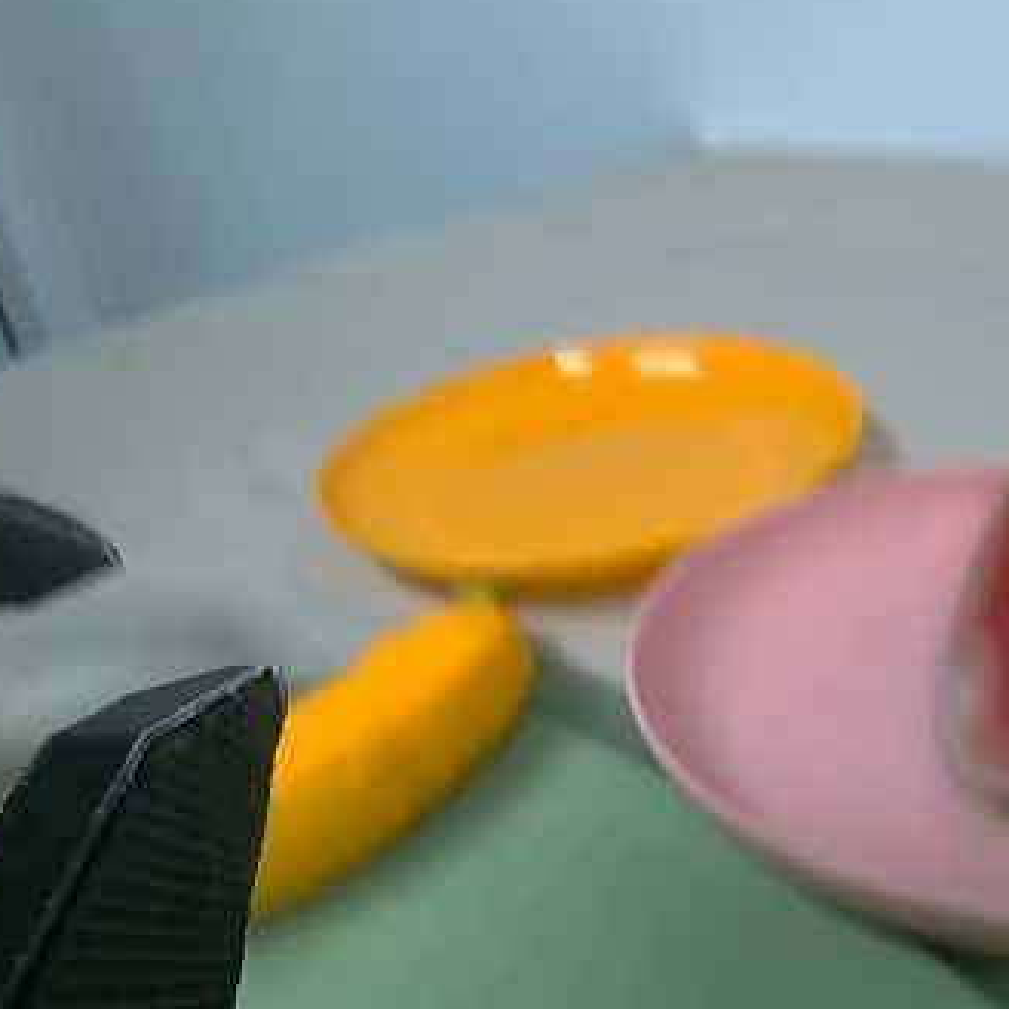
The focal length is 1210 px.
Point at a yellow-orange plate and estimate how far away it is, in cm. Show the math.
Location: (562, 470)
Opposite edges: (320, 495), (857, 436)
Size in pixels = sqrt((857 - 320)**2 + (495 - 436)**2) = 540 px
True size ~ 19.0 cm
Depth = focal length * true size / size in pixels = 1210 * 19.0 / 540 = 42.6 cm
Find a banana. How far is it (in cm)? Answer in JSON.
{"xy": [384, 740], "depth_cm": 26.8}
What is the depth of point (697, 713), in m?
0.292
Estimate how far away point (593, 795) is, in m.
0.282
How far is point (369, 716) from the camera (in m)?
0.271
